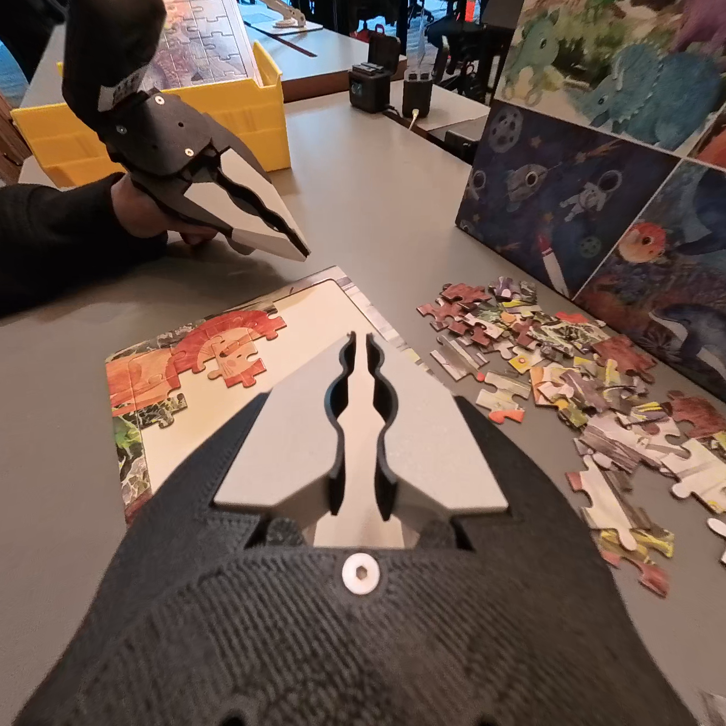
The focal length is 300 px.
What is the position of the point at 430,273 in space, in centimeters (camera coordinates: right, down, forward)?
(6.6, -8.8, 29.8)

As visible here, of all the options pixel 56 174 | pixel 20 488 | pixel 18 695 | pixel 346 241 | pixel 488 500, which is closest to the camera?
pixel 488 500

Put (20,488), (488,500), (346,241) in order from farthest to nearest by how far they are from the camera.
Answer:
(346,241), (20,488), (488,500)

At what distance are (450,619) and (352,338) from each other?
9.8 cm

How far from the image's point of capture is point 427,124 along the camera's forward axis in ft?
1.709

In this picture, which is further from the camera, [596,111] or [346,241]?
[346,241]

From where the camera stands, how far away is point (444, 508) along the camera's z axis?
0.064 m

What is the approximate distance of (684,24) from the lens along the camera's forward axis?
6.49 inches

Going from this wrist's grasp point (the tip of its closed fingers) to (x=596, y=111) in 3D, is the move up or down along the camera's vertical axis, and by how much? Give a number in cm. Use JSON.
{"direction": "up", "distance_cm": 15.7}

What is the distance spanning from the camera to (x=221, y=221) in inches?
9.51

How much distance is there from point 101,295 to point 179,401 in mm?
168

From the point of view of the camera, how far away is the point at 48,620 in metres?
0.153

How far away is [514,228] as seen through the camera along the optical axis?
28.6cm

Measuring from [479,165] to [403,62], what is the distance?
2.023ft

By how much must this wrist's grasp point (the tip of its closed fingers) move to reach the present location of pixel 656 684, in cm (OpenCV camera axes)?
(4.1, 5.9, -11.0)

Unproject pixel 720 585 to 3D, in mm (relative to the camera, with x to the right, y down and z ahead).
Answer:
(178, 111, 152)

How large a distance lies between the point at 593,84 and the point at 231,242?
29.6 centimetres

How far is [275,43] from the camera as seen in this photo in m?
0.822

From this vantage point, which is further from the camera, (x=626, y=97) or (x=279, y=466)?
(x=626, y=97)

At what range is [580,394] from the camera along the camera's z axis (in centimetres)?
20.9

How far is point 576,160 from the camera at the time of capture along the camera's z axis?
0.228 metres

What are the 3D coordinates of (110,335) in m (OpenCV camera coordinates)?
(-0.219, -0.024, 0.264)

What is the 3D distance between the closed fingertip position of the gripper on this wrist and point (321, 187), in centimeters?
33.8

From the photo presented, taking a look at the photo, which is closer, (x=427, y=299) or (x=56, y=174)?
(x=427, y=299)

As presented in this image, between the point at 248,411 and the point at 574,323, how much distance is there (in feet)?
0.885

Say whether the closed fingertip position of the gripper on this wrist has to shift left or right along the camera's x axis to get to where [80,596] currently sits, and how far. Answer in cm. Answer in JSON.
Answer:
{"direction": "left", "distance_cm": 14.7}

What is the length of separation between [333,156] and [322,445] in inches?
19.95
